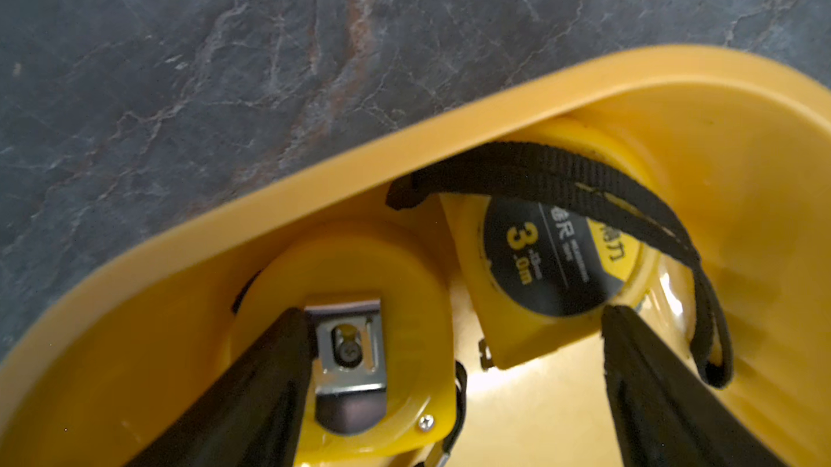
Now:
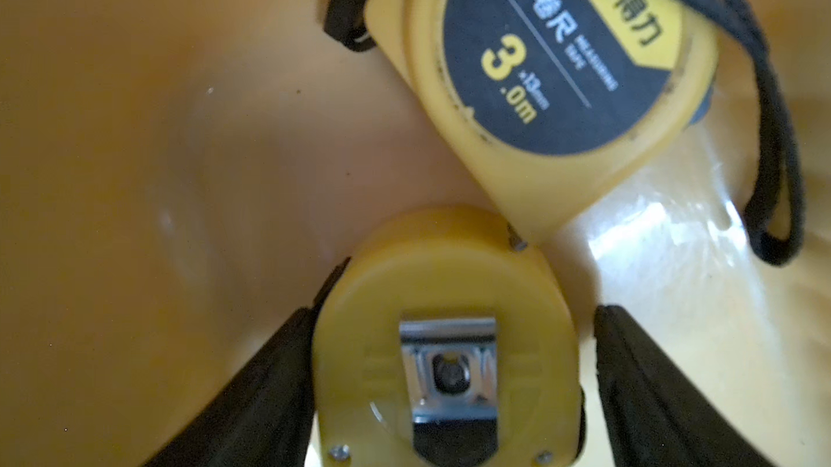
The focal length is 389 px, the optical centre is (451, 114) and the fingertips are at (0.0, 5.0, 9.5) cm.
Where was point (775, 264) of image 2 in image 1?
[716, 387]
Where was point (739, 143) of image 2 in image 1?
[684, 294]
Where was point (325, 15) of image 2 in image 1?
[387, 196]
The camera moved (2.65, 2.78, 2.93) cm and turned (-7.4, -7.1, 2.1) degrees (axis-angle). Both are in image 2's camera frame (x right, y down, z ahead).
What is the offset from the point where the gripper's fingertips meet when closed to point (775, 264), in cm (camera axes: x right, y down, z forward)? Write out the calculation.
In image 1: (716, 387)
Lens distortion: small, but non-square pixels can throw off triangulation
Depth by eye: about 9.2 cm
Right of the camera: about 7.6 cm
Down from the camera: about 3.3 cm
From the fingertips = (right, down, depth) - fingertips = (7.6, 3.3, 9.2) - (0.0, 5.0, 9.5) = (7.6, -1.7, -0.3) cm
Between the fingers? no
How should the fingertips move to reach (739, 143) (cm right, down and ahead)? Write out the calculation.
In image 1: (684, 294)
Lens distortion: small, but non-square pixels can throw off triangulation
Depth by eye: about 9.5 cm
Right of the camera = (x - centre x) * depth / focal length = (739 - 451) * 9.5 / 389 = 7.0 cm
Down from the camera = (y - centre y) * depth / focal length = (143 - 114) * 9.5 / 389 = 0.7 cm
From the fingertips = (right, down, depth) - fingertips = (7.0, 0.7, 9.5) - (0.0, 5.0, 9.5) = (7.0, -4.3, 0.0) cm
Between the fingers? no
